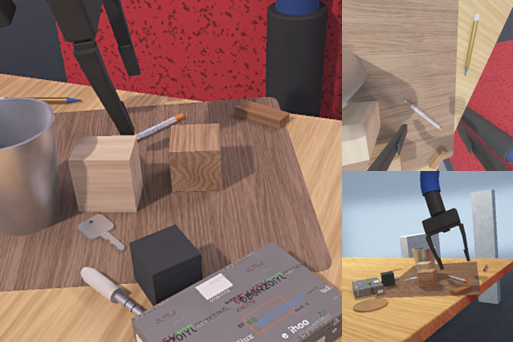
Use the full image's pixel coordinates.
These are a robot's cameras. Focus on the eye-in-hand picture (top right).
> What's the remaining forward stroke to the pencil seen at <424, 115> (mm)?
35 mm
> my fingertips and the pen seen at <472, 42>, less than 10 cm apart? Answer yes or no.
No
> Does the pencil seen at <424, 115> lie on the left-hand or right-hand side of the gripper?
Left
